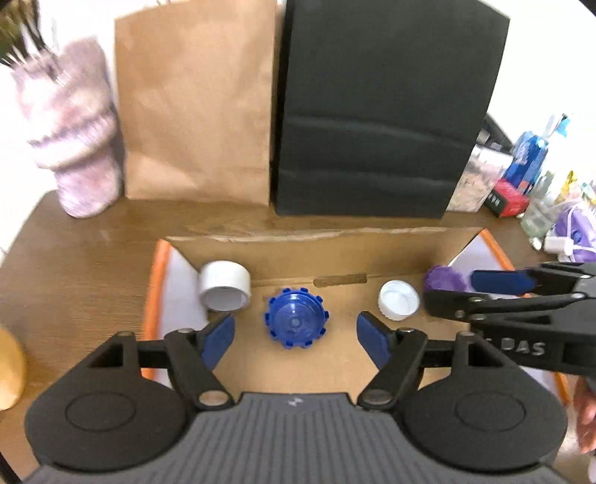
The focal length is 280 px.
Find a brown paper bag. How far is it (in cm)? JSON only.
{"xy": [195, 63], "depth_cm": 24.7}
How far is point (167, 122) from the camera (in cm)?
29.2
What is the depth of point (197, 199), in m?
0.354
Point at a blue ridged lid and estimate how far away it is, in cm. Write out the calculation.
Pixel: (297, 316)
Endpoints: (264, 319), (328, 317)
Apparent span = √((328 − 264)² + (319 − 317)²) = 64 px
Real span ≈ 5.6 cm
Depth = focal length × real span / apparent span = 280 × 5.6 / 64 = 24.5 cm
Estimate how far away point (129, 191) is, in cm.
34.4
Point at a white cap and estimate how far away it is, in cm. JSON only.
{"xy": [398, 298], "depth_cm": 26.3}
